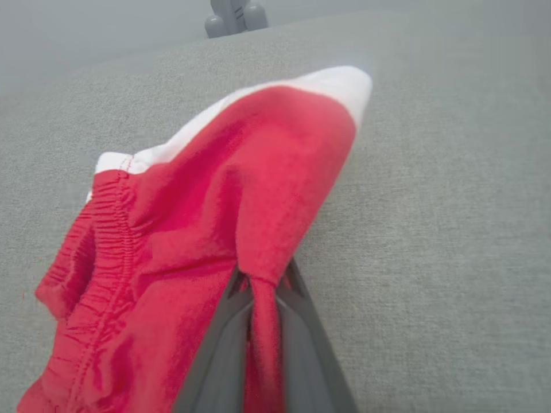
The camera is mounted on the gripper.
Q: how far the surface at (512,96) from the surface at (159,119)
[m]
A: 0.245 m.
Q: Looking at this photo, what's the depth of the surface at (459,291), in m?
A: 0.132 m.
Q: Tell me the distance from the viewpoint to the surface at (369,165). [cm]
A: 17.0 cm.
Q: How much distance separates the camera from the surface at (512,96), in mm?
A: 179 mm.
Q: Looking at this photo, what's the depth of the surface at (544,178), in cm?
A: 15.0 cm.
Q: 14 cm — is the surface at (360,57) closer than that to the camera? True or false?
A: False.
